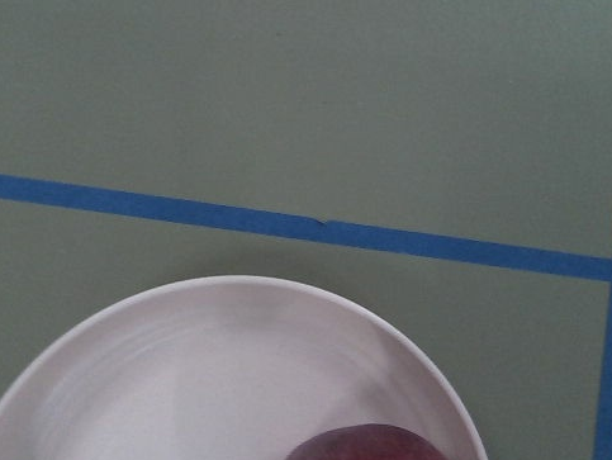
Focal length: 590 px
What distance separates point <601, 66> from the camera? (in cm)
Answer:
Around 26.2 cm
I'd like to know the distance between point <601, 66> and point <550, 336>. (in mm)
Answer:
Around 121 mm
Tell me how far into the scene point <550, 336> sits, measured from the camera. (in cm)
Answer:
Around 25.3 cm
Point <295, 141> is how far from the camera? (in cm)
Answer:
Around 25.1 cm
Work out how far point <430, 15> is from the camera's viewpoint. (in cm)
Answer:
Around 25.9 cm
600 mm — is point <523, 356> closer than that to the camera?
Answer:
Yes
